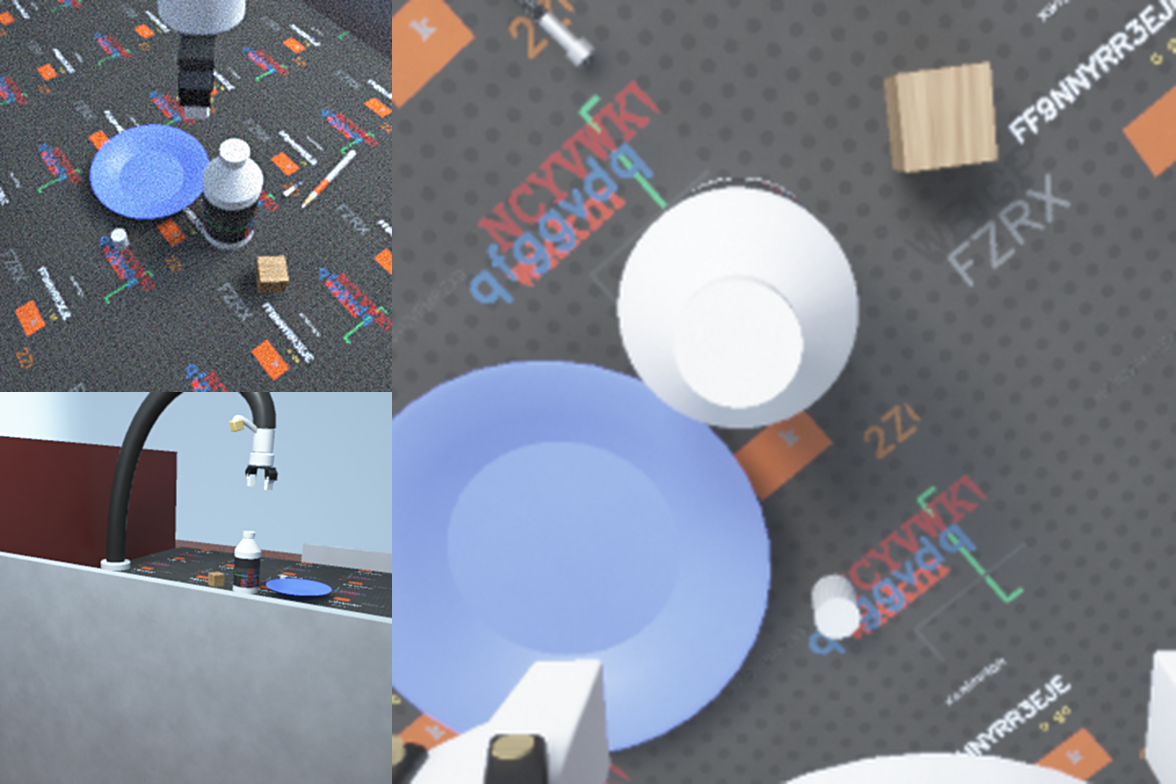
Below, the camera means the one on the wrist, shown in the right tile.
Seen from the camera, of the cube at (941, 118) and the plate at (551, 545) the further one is the plate.
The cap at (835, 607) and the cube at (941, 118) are 188 millimeters apart.
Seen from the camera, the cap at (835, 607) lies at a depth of 401 millimeters.
